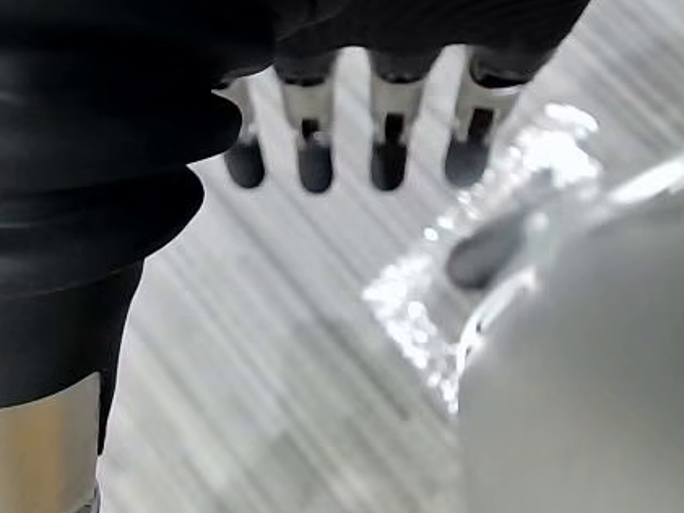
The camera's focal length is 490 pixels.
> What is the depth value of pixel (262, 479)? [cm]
62.0 cm
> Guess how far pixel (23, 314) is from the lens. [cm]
6.0 cm
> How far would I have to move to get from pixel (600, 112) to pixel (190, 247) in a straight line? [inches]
19.7 in
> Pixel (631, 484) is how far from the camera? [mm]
160 mm
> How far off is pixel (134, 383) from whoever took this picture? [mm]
650 mm
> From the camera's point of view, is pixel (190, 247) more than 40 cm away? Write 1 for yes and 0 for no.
1
